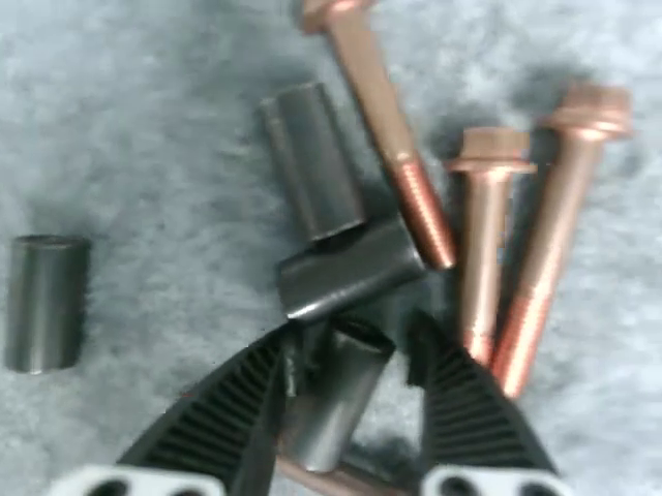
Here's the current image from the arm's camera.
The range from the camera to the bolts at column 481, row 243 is 10.1 centimetres.
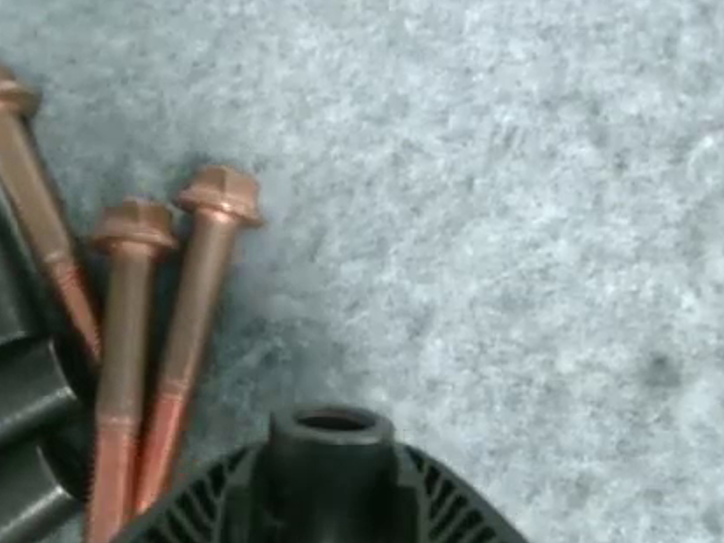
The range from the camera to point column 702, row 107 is 17.5 centimetres.
